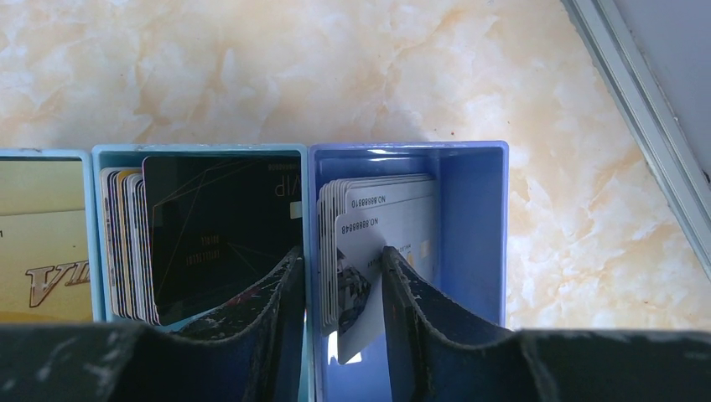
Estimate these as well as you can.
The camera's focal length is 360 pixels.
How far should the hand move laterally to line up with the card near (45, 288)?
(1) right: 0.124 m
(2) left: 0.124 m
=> (2) left: 0.124 m
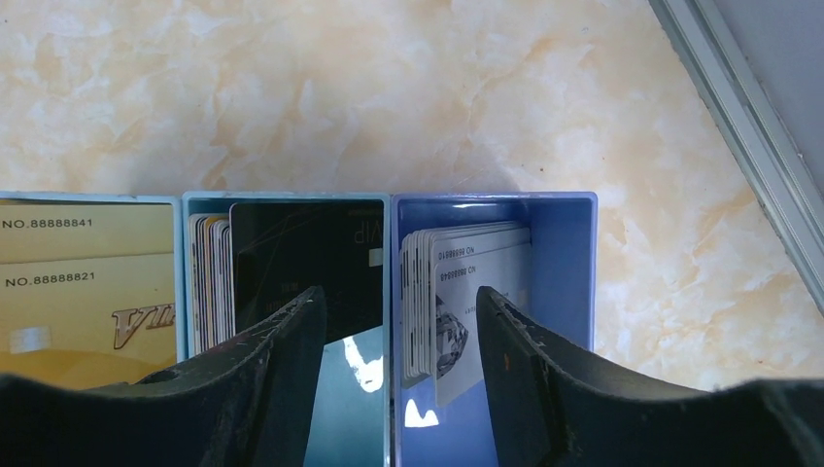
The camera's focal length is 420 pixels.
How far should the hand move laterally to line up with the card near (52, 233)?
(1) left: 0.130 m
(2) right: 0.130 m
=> (1) left: 0.130 m
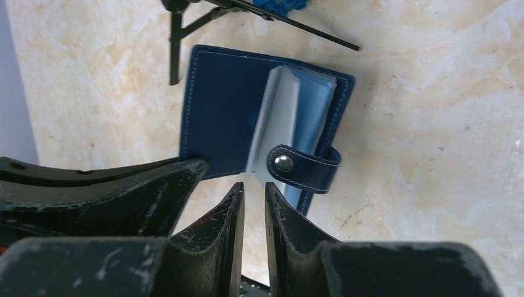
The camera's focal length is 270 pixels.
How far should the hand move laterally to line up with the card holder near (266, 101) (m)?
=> Right: 0.007 m.
